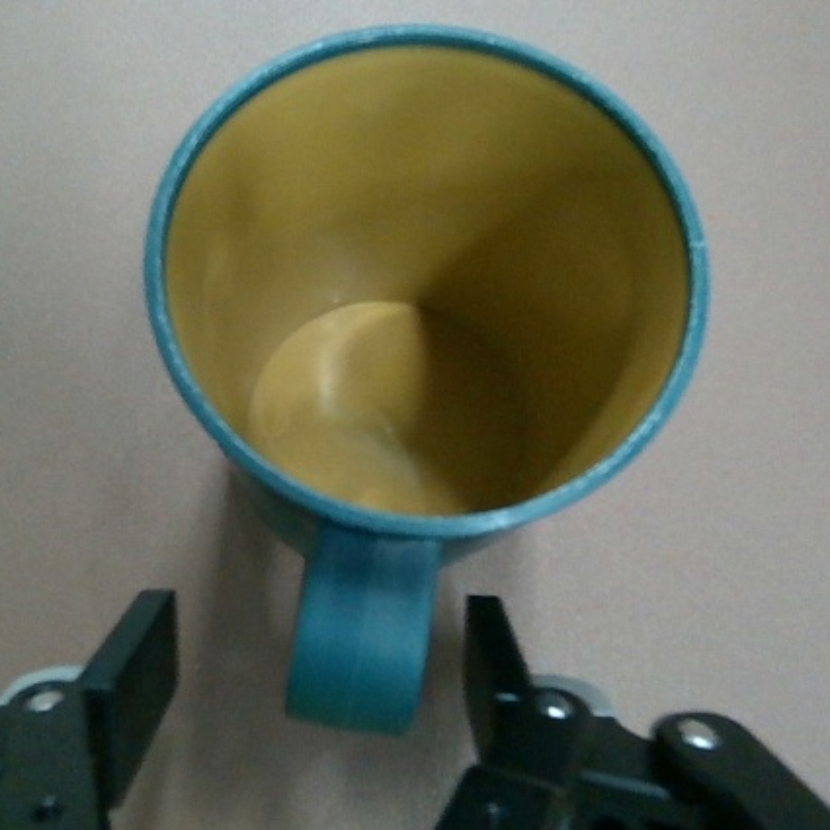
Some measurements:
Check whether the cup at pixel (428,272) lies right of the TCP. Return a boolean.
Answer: true
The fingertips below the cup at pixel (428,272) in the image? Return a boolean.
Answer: true
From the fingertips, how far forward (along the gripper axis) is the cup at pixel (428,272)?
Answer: about 1.4 inches
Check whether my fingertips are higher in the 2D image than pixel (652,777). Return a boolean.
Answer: true
